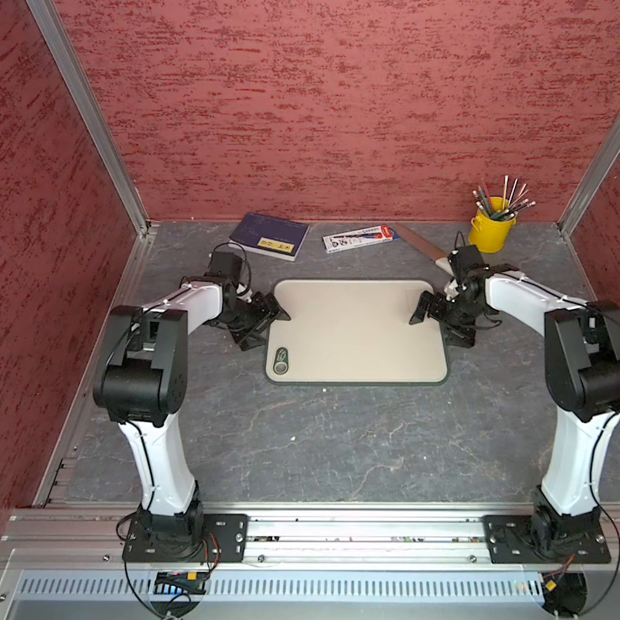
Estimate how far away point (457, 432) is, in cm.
87.8
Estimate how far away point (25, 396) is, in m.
0.81
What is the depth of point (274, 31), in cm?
86.5
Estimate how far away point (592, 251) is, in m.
1.18
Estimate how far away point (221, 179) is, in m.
1.16
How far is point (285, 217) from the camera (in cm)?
126.0
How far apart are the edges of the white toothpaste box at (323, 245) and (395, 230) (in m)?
0.20
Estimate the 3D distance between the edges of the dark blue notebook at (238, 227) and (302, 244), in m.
0.19
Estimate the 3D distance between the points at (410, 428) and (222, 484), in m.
0.37
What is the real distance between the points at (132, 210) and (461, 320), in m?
0.92
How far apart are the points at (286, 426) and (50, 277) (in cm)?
55.2
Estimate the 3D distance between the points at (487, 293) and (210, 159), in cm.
74.3
